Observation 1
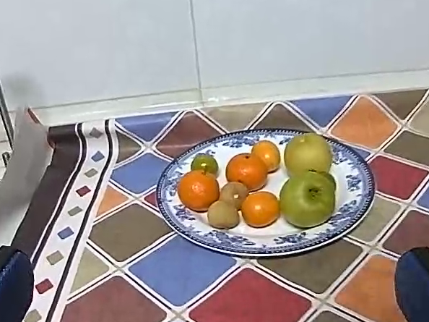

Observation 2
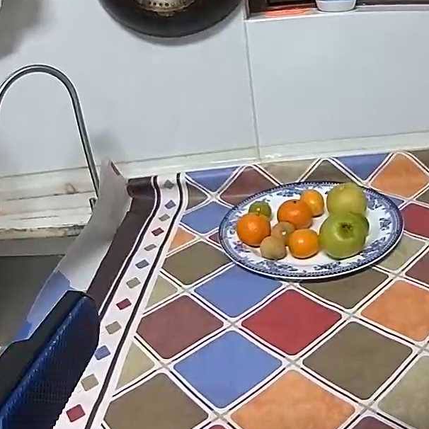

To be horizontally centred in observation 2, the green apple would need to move left.
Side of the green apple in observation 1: right.
